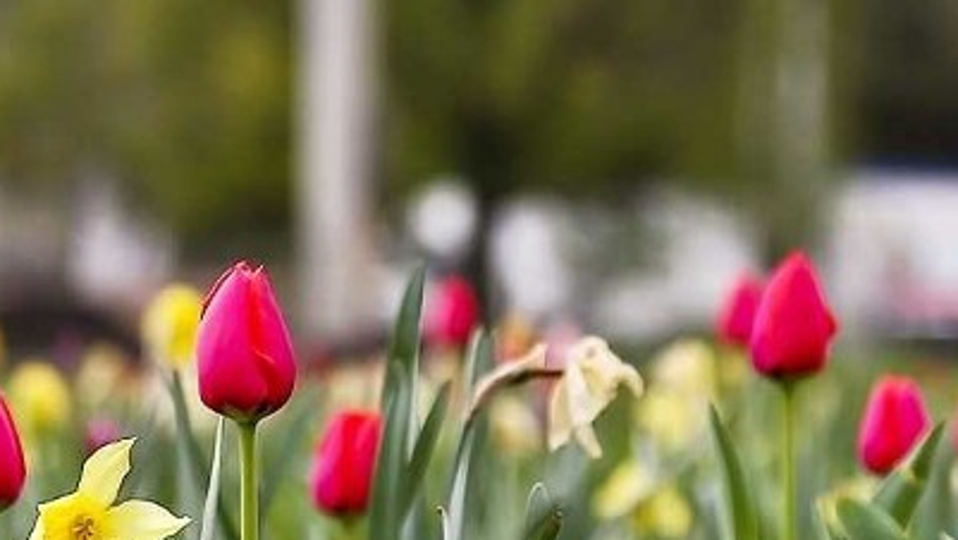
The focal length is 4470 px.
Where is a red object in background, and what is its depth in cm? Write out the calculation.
Location: (244, 347)
Opposite edges: (242, 264), (247, 421)
Span in pixels = sqrt((247 - 242)^2 + (421 - 264)^2) = 157 px
Actual span ≈ 5.9 cm
Depth = focal length * actual span / span in pixels = 4470 * 5.9 / 157 = 168.0 cm
